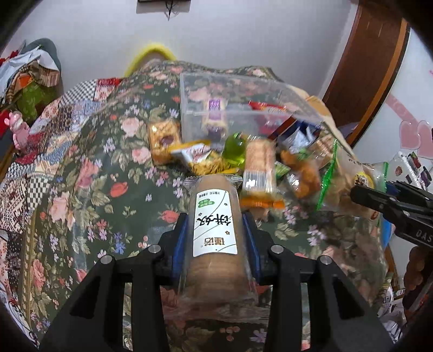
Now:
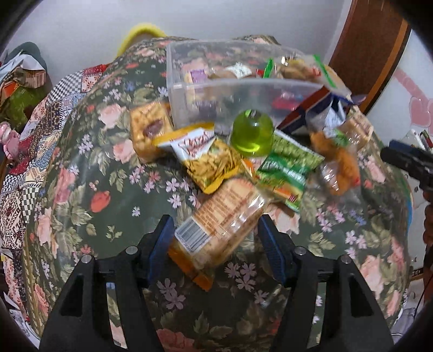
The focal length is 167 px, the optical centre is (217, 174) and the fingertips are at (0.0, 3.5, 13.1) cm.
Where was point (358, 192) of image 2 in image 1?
[319, 196]
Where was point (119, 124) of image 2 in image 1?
[137, 134]
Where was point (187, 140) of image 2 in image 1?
[192, 149]
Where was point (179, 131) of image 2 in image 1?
[186, 144]
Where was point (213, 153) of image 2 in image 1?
[209, 160]
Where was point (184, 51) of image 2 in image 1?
[192, 79]
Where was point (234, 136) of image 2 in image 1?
[225, 151]
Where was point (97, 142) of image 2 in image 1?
[119, 145]
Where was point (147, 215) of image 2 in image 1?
[157, 200]
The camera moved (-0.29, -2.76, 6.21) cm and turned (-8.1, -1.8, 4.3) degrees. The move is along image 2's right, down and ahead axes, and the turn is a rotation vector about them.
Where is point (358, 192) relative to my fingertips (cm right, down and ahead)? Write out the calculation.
Same point in image 1: (319, 196)
Lens distortion: too large to triangulate
Depth: about 15.2 cm
Right of the camera: about 17.7 cm
Down from the camera: about 2.2 cm
Offset = (right, down, depth) - fingertips = (17.7, 2.2, 15.2) - (0.0, 3.5, 13.1) = (17.7, -1.3, 2.1) cm
Would the fingertips close on that exact spot? no
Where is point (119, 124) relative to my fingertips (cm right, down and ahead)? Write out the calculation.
Same point in image 1: (137, 134)
Lens distortion: too large to triangulate
Depth: about 19.3 cm
Right of the camera: about -13.5 cm
Down from the camera: about -7.0 cm
Offset = (right, down, depth) - fingertips = (-13.5, -7.0, 19.3) - (0.0, 3.5, 13.1) = (-13.5, -10.5, 6.2) cm
Would the fingertips close on that exact spot? no
